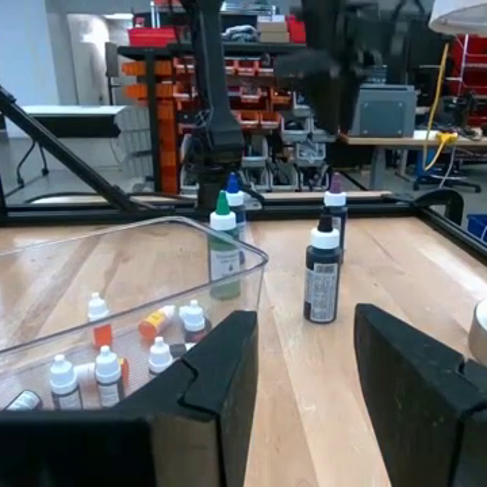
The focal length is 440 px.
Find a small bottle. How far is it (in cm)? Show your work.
Location: (323, 252)
Edge pixels: (320, 322), (325, 209)
Size in the image = √((325 - 320)² + (322 - 209)²) = 113 px
Real size ≈ 11.3 cm
Distance = focal length × real size / size in the image = 440 × 11.3 / 113 = 44.0 cm
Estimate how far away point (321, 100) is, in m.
0.511
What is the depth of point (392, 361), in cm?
8.2
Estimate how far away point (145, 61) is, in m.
2.138
